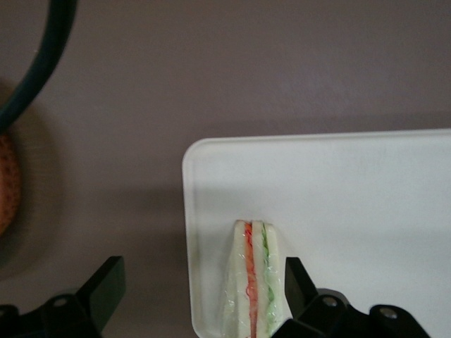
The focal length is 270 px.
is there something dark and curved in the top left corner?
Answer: Yes, a dark green curved band comes in from the top left.
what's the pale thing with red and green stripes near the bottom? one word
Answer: Sandwich
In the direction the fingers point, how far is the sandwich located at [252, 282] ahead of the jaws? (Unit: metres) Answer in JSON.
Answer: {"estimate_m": 0.108}
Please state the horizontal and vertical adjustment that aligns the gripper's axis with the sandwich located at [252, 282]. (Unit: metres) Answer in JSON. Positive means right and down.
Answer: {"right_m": 0.039, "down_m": 0.081}
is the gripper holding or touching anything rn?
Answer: The right finger is right up against the wrapped sandwich, but the jaws are open and not gripping it.
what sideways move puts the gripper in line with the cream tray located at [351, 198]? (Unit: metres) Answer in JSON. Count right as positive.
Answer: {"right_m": 0.158}
